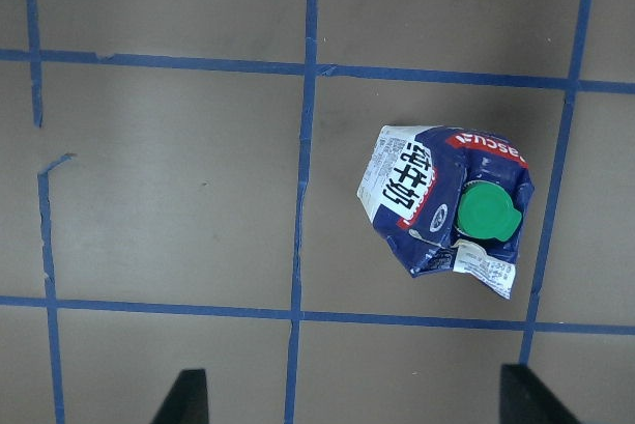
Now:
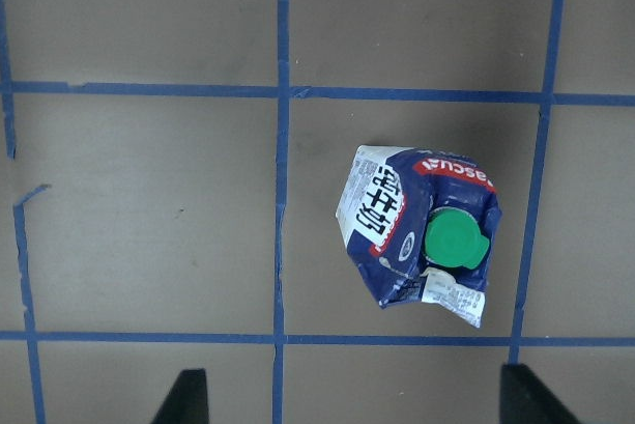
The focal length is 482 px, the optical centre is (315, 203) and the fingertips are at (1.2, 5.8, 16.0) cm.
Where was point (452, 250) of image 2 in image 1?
[484, 223]
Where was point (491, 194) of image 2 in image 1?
[524, 169]
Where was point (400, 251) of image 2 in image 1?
[431, 223]
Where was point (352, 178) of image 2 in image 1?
[377, 157]
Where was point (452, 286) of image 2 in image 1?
[483, 258]
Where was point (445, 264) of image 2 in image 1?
[477, 236]
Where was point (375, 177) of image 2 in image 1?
[403, 154]
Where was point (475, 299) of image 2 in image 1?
[506, 270]
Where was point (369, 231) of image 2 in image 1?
[397, 206]
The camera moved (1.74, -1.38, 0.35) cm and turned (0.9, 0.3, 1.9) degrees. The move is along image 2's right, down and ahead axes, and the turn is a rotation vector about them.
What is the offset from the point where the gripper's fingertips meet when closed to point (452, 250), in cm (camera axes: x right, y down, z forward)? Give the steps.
In image 1: (484, 223)
Lens distortion: small
With the camera's turn undone = (484, 223) rotated by (-0.9, -0.3, -1.9) degrees = (482, 225)
Disparity in x = 482 − 452 = 30 px
Pixels from centre = 482 − 315 = 167 px
Depth = (focal length × move right − pixels from centre × move ahead) / disparity = (482 × 1.74 − 167 × 0.35) / 30 = (838.68 − 58.45) / 30 = 780.23 / 30 = 26.0 cm
Right of the camera = (x − centre x) × depth / focal length = (452 − 315) × 26.0 / 482 = 7.4 cm
Down from the camera = (y − centre y) × depth / focal length = (250 − 203) × 26.0 / 482 = 2.5 cm
Offset = (right, down, depth) − fingertips = (7.4, 2.5, 26.0) − (1.2, 5.8, 16.0) = (6.2, -3.3, 10.0) cm
Between the fingers? no
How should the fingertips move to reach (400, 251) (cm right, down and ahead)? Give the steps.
In image 1: (431, 223)
Lens distortion: small
With the camera's turn undone = (431, 223) rotated by (-0.9, -0.3, -1.9) degrees = (429, 227)
Disparity in x = 429 − 400 = 29 px
Pixels from centre = 429 − 315 = 114 px
Depth = (focal length × move right − pixels from centre × move ahead) / disparity = (482 × 1.74 − 114 × 0.35) / 29 = (838.68 − 39.9) / 29 = 798.78 / 29 = 27.5 cm
Right of the camera = (x − centre x) × depth / focal length = (400 − 315) × 27.5 / 482 = 4.8 cm
Down from the camera = (y − centre y) × depth / focal length = (251 − 203) × 27.5 / 482 = 2.7 cm
Offset = (right, down, depth) − fingertips = (4.8, 2.7, 27.5) − (1.2, 5.8, 16.0) = (3.6, -3.1, 11.5) cm
Between the fingers? no
